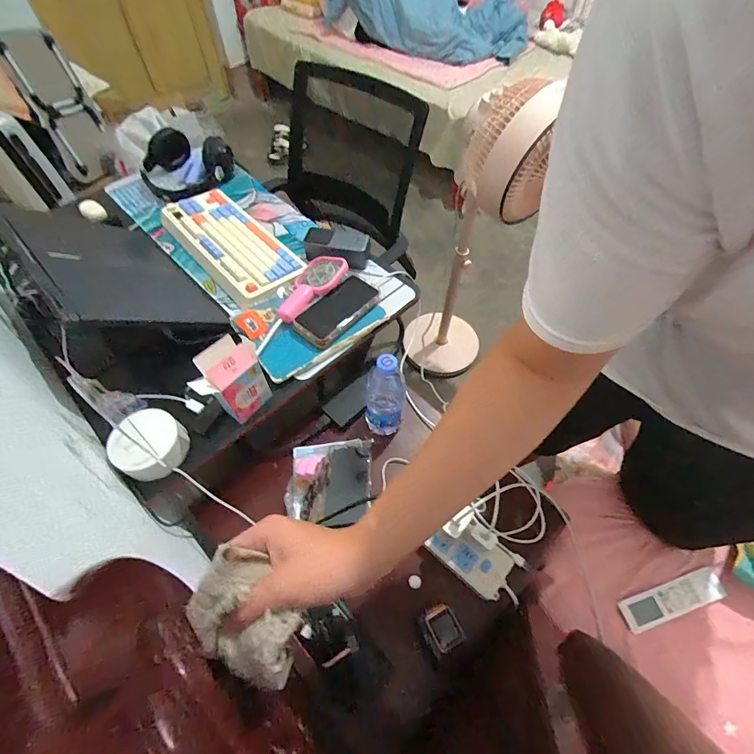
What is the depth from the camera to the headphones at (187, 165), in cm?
87.4
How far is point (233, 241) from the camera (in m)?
0.767
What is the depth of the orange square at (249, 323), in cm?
66.7
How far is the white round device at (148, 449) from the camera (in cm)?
55.1
